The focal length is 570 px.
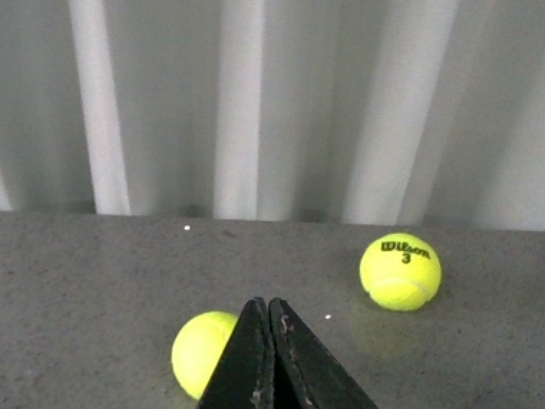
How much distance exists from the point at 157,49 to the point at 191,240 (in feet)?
0.656

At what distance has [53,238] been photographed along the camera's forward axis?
0.577m

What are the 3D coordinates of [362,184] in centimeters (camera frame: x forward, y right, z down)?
(62.1, 9.3, -2.1)

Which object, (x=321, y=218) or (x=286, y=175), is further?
(x=321, y=218)

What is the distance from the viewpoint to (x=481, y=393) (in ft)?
1.559

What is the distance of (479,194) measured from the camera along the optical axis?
651 millimetres

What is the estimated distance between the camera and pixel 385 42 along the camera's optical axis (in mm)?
535

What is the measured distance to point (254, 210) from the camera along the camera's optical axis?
62.6 centimetres

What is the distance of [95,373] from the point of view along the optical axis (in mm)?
442

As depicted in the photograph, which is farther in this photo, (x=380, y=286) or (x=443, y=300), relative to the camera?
(x=443, y=300)

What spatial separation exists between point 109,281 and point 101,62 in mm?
205

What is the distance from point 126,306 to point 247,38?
26.4 cm

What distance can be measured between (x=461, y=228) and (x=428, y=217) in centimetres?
3.9

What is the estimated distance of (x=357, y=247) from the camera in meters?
0.621

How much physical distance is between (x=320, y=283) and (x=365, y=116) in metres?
0.169

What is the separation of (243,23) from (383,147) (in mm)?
191

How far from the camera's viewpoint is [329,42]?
539 mm

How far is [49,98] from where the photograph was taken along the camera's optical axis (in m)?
0.555

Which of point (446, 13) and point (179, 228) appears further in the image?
point (179, 228)

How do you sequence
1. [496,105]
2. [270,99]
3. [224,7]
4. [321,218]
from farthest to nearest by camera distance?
[321,218] → [496,105] → [270,99] → [224,7]

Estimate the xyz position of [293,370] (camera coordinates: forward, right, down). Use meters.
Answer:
(0.080, 0.003, 0.023)

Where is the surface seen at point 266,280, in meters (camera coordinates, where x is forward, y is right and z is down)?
(0.558, -0.007, 0.073)

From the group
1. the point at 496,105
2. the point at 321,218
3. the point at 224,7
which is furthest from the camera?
the point at 321,218
